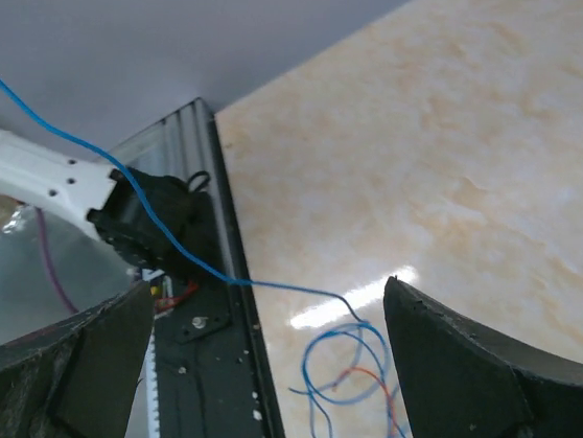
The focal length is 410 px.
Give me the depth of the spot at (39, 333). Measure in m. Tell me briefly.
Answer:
The distance from the camera to the spot at (39, 333) is 0.092 metres.
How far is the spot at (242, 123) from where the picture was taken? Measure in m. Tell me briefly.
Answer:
In this image, the depth of the spot at (242, 123) is roughly 0.605 metres.
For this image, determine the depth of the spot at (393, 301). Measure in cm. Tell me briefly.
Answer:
Along the camera's viewing axis, the spot at (393, 301) is 13.9 centimetres out.
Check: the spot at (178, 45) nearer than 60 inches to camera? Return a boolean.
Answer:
true
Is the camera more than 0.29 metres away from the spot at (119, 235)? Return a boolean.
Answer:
true
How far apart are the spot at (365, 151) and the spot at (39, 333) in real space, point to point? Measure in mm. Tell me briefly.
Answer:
As the crow flies, the spot at (365, 151) to the spot at (39, 333) is 432 millimetres.
